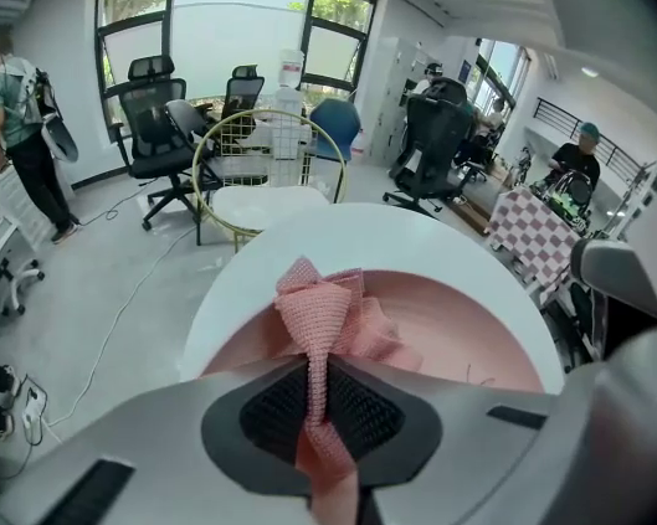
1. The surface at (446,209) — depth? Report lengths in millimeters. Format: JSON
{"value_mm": 2111}
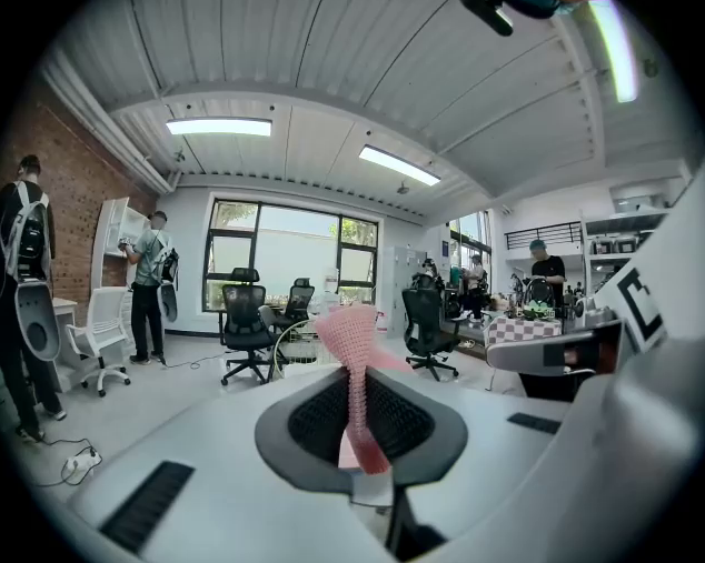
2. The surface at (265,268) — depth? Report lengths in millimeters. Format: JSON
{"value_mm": 2942}
